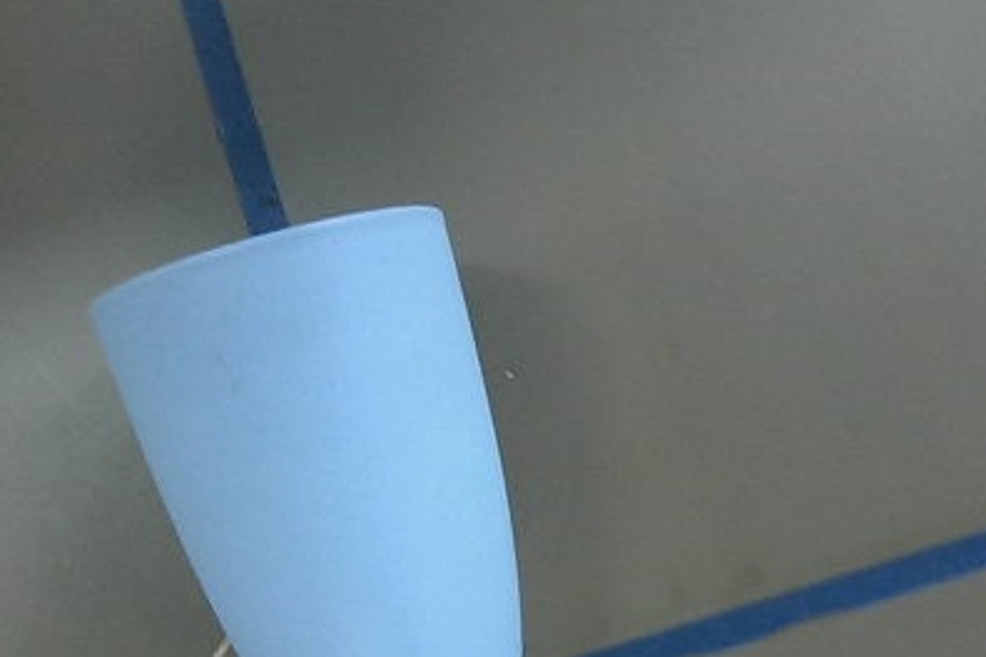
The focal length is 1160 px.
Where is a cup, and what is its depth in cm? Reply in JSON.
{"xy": [297, 377], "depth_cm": 22.1}
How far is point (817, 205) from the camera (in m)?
0.302
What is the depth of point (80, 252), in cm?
28.9
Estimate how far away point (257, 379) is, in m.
0.222
